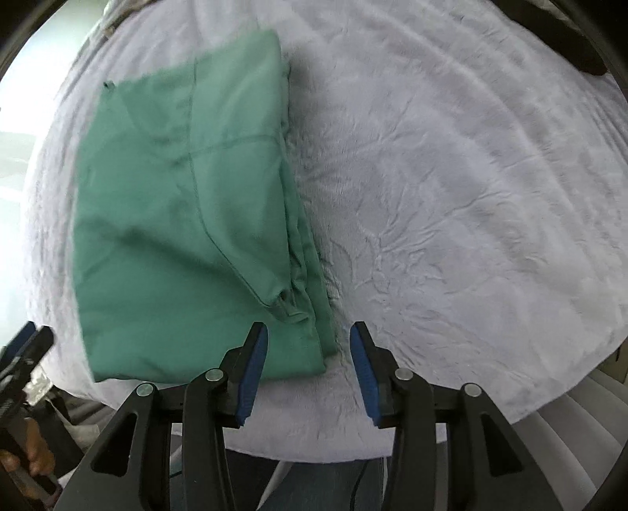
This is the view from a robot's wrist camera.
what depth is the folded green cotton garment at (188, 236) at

Roughly 13.7 cm

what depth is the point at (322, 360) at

Roughly 14.5 cm

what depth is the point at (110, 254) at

Roughly 15.4 cm

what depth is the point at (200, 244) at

Roughly 13.6 cm

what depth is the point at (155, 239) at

Roughly 14.4 cm

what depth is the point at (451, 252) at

Roughly 13.5 cm

